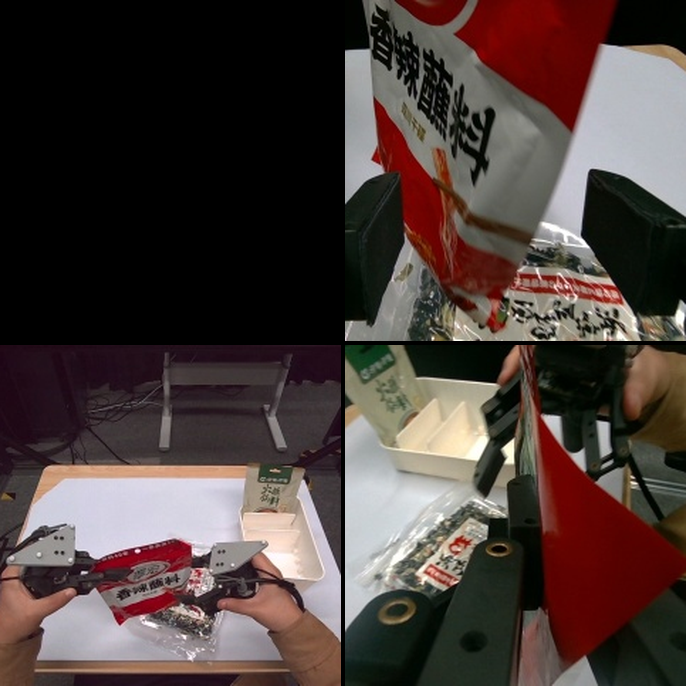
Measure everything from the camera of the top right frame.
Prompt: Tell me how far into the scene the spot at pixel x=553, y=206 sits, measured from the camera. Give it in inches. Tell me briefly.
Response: Depth: 11.3 in.

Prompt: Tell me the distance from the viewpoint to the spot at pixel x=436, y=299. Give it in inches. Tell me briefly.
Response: 7.8 in or so.

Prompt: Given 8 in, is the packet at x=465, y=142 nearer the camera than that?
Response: yes

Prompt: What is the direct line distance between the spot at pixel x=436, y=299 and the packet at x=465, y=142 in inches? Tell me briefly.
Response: Just about 5.7 in.

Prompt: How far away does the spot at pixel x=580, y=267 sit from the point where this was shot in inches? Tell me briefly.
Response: 9.2 in, roughly.

